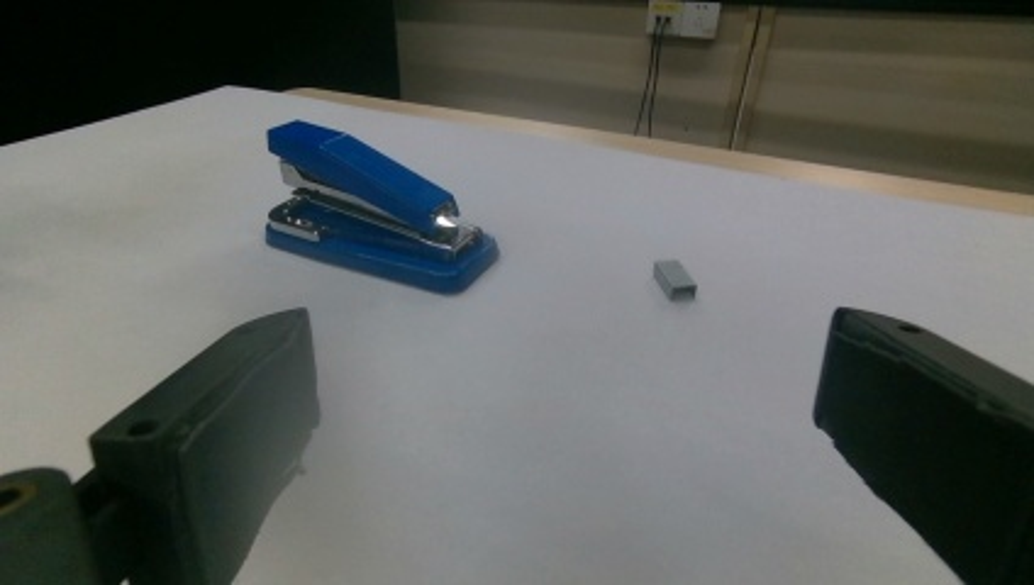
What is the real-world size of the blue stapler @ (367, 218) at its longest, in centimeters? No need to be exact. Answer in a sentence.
Physically, the blue stapler @ (367, 218) is about 12 centimeters in length.
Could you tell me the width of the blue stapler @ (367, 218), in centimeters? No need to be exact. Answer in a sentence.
The span of the blue stapler @ (367, 218) from edge to edge is 6 centimeters.
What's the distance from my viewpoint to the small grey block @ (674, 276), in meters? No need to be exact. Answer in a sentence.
The depth of the small grey block @ (674, 276) is 0.26 meters.
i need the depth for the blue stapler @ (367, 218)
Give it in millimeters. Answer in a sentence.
From where the picture was taken, the blue stapler @ (367, 218) is about 279 millimeters away.
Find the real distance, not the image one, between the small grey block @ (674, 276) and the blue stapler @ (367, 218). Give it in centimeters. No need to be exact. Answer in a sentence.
The real-world distance between the small grey block @ (674, 276) and the blue stapler @ (367, 218) is approximately 16 centimeters.
